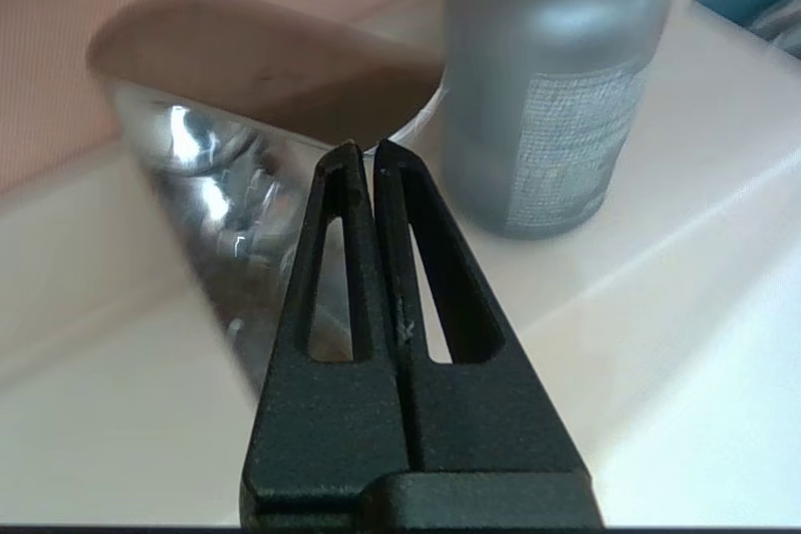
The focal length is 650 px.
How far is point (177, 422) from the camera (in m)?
0.304
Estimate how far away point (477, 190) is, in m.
0.267
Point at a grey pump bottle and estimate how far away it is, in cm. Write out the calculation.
Pixel: (555, 64)
Edge pixels: (444, 29), (662, 33)
Size in the image = √((662 − 444)² + (33 − 29)²) = 218 px
Physical size ≈ 6.6 cm
Depth = focal length × physical size ÷ size in the image = 650 × 6.6 ÷ 218 = 19.7 cm
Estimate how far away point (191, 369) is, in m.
0.319
